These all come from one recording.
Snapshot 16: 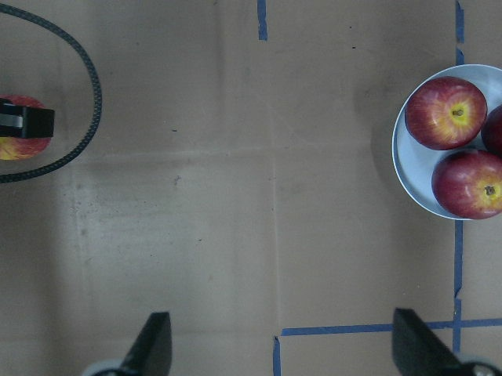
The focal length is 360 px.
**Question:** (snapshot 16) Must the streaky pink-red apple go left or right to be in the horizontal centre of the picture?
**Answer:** left

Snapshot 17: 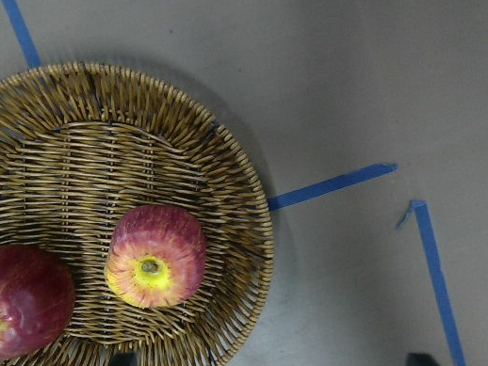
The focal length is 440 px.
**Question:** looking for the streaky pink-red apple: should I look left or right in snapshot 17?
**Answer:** left

